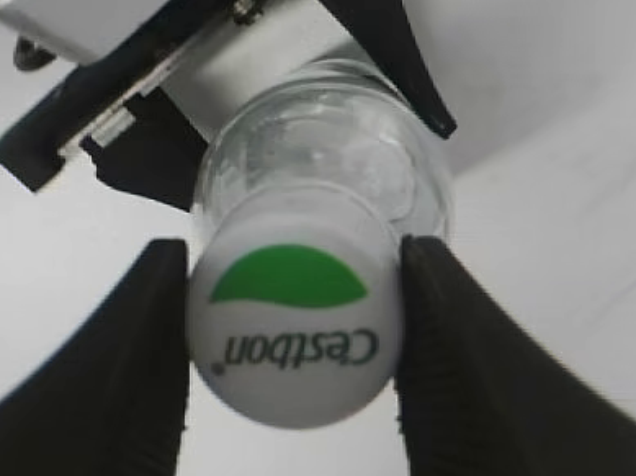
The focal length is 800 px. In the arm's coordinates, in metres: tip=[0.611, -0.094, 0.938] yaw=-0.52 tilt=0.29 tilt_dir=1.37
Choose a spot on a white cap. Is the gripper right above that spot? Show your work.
White cap: at (295, 298)
Spot straight below the gripper: (296, 306)
Gap right in the image ≈ 0.002 m
Gap up in the image ≈ 0.007 m
Image right, in the arm's axes = (cos(yaw), sin(yaw)) = (cos(-0.52), sin(-0.52)) = (0.868, -0.497)
Image up, in the arm's axes = (-sin(yaw), cos(yaw)) = (0.497, 0.868)
Move = gap right × image right + gap up × image up = 0.002 × (0.868, -0.497) + 0.007 × (0.497, 0.868) = (0.005, 0.005) m
New position = tip + move = (0.611, -0.094) + (0.005, 0.005) = (0.616, -0.089) m
Length of the move = √(0.005² + 0.005²) = 0.007 m
Lined up (within 0.02 m)? 0.007 < 0.02, so yes
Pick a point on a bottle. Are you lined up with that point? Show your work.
Bottle: at (331, 162)
Spot straight below the gripper: (296, 306)
Gap right in the image ≈ 0.005 m
Gap up in the image ≈ 0.016 m
Image right, in the arm's axes = (cos(yaw), sin(yaw)) = (cos(-0.52), sin(-0.52)) = (0.868, -0.497)
Image up, in the arm's axes = (-sin(yaw), cos(yaw)) = (0.497, 0.868)
Move = gap right × image right + gap up × image up = 0.005 × (0.868, -0.497) + 0.016 × (0.497, 0.868) = (0.012, 0.011) m
New position = tip + move = (0.611, -0.094) + (0.012, 0.011) = (0.623, -0.083) m
Length of the move = √(0.012² + 0.011²) = 0.016 m
Lined up (within 0.02 m)? 0.016 < 0.02, so yes
